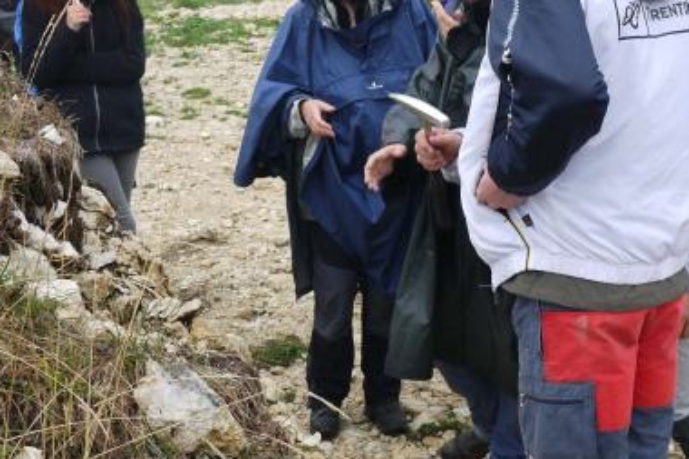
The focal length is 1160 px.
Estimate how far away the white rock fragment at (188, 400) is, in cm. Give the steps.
Edges: (147, 363), (236, 451)
Physical span ≈ 32.0 cm
Span in the image = √((236 - 147)² + (451 - 363)²) = 125 px
Depth = focal length · physical span / span in the image = 1160 · 32.0 / 125 = 297.0 cm
